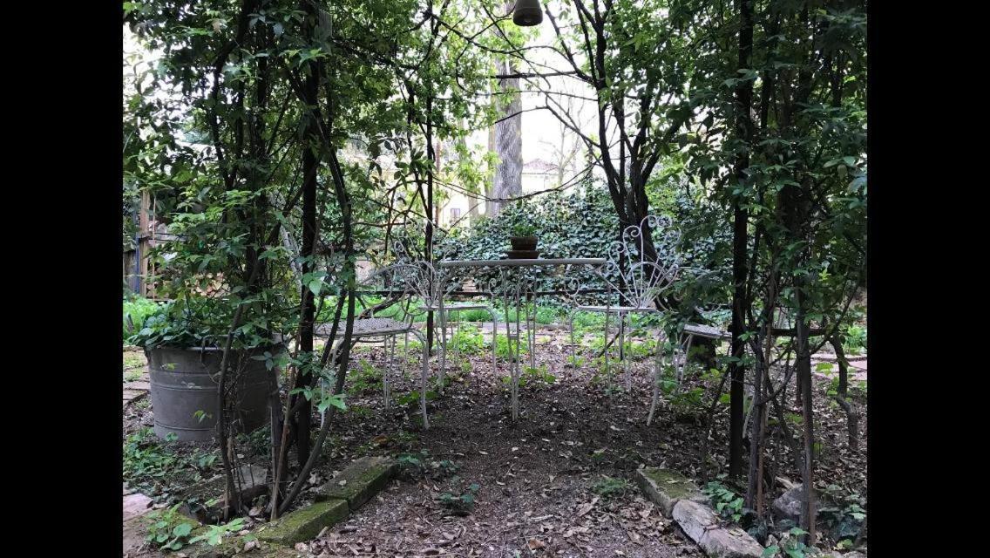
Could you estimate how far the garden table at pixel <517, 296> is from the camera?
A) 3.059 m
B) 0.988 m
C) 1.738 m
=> A
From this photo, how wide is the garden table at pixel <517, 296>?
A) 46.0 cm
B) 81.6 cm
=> B
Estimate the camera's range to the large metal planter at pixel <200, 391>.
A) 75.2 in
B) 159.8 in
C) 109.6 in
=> C
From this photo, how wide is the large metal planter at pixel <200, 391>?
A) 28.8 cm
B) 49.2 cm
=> B
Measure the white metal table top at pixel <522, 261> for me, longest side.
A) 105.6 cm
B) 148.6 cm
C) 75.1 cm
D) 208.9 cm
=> C
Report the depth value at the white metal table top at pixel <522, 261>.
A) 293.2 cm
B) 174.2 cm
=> A
